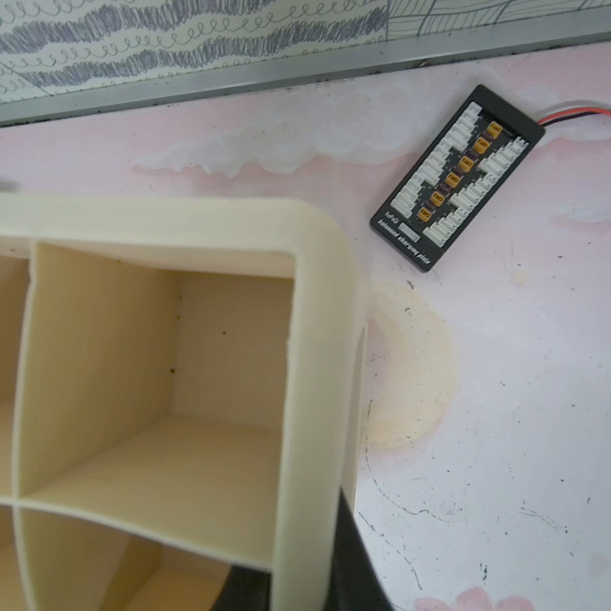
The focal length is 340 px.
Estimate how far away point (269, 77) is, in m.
0.363
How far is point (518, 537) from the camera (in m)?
0.296
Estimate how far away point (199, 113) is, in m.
0.369
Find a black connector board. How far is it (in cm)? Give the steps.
Pixel: (487, 138)
Edges: (425, 151), (486, 202)
Size in pixels = sqrt((486 - 425)**2 + (202 - 151)**2) = 80 px
Actual size ~ 6.6 cm
Distance from the camera = focal length * actual size / size in pixels = 340 * 6.6 / 80 = 28.1 cm
